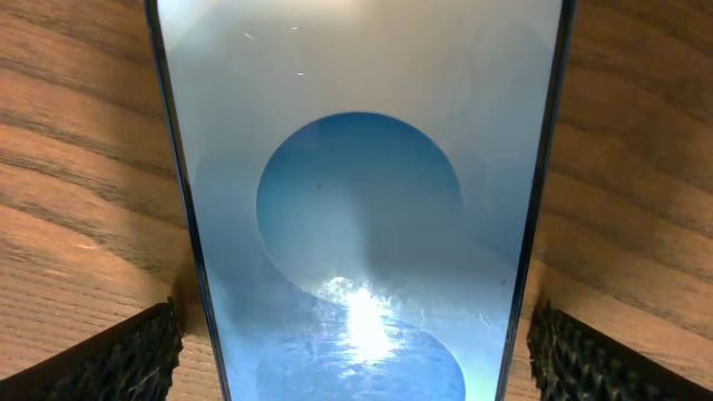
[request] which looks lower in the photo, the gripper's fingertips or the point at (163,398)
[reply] The point at (163,398).
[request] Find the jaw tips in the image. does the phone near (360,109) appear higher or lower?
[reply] Higher.
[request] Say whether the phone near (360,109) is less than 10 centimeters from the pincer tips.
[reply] Yes.
